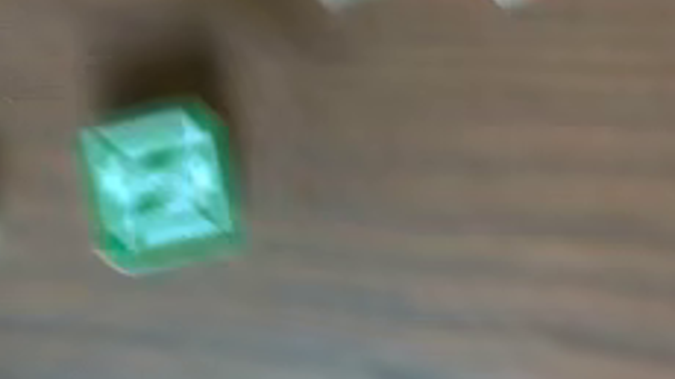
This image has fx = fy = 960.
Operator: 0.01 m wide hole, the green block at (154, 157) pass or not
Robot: no
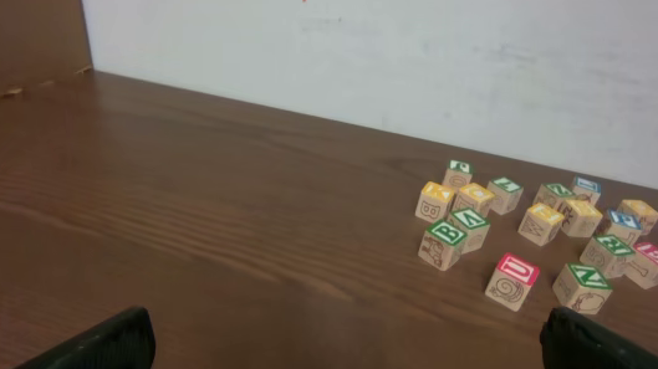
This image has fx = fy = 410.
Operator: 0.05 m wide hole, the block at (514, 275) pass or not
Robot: yes
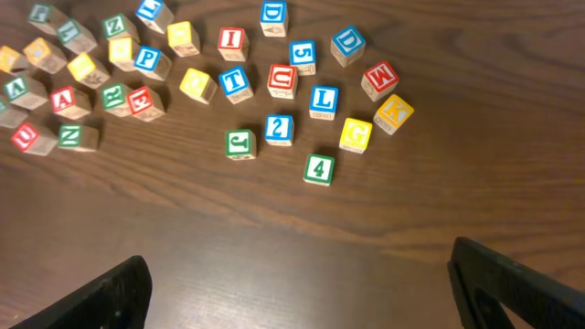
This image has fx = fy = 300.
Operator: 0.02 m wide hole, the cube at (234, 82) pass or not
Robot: no
